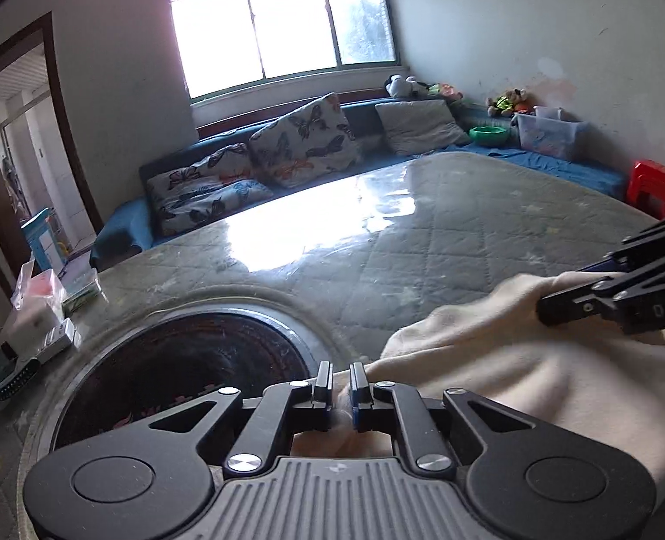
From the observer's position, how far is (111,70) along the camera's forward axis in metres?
1.308

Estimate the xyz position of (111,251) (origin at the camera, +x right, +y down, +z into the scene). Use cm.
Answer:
(-85.1, -8.9, 103.8)

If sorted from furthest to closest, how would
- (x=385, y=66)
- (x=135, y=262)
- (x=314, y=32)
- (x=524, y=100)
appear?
(x=385, y=66) > (x=314, y=32) > (x=524, y=100) > (x=135, y=262)

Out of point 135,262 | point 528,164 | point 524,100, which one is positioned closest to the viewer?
point 135,262

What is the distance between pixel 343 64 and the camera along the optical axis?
8.421 ft

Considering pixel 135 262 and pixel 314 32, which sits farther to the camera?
pixel 314 32

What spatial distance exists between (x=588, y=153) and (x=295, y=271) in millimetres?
2157

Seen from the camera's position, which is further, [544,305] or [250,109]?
[250,109]

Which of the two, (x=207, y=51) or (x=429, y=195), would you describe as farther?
(x=207, y=51)

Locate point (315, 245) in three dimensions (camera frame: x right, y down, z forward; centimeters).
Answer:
(-1.8, -2.5, 33.7)

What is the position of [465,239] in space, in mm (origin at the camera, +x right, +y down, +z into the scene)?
(130, -32, 297)

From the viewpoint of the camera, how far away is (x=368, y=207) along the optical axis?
1.317ft

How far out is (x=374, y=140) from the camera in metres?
2.055

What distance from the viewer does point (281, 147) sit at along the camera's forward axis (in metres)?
1.770

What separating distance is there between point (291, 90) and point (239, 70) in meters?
0.495

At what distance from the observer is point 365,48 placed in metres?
2.576

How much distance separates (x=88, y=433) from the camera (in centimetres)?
16.6

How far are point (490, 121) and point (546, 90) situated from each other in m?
0.511

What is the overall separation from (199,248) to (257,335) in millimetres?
210

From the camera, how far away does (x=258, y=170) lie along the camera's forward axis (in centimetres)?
179.0

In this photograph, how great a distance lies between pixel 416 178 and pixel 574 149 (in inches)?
66.37

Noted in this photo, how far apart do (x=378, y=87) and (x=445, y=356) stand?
3.090 metres

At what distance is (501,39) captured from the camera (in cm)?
165.0
